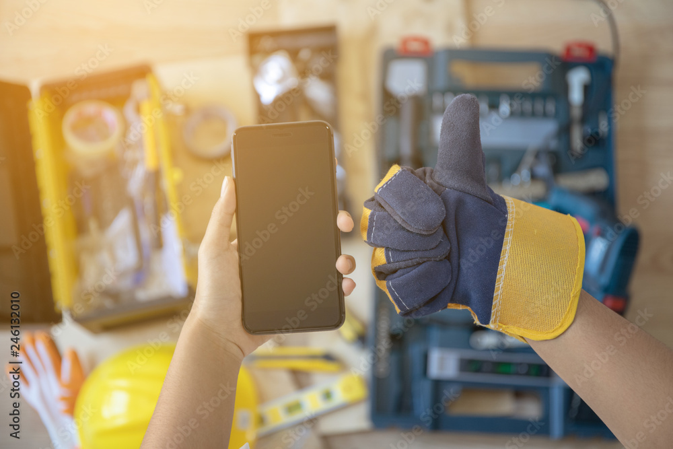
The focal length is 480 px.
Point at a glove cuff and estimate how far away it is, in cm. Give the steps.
Location: (538, 272)
Edge pixels: (531, 338), (544, 209)
Apparent size = √((544 − 531)² + (338 − 209)²) = 130 px
True size ≈ 8.6 cm
Depth = focal length × true size ÷ apparent size = 480 × 8.6 ÷ 130 = 31.8 cm
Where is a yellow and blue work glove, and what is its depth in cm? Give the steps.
Location: (471, 242)
Edge pixels: (386, 176), (572, 319)
Apparent size = √((572 − 386)² + (319 − 176)²) = 235 px
True size ≈ 15.6 cm
Depth = focal length × true size ÷ apparent size = 480 × 15.6 ÷ 235 = 31.9 cm
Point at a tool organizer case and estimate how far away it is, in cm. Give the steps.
Location: (503, 159)
Edge pixels: (455, 429), (514, 52)
Apparent size = √((514 − 455)² + (429 − 52)²) = 382 px
True size ≈ 41.0 cm
Depth = focal length × true size ÷ apparent size = 480 × 41.0 ÷ 382 = 51.5 cm
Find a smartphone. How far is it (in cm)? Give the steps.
Location: (287, 226)
Edge pixels: (282, 123), (293, 331)
Apparent size = √((293 − 282)² + (331 − 123)²) = 208 px
True size ≈ 16.2 cm
Depth = focal length × true size ÷ apparent size = 480 × 16.2 ÷ 208 = 37.4 cm
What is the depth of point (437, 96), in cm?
52.2
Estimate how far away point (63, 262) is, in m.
0.483
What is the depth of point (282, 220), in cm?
37.7
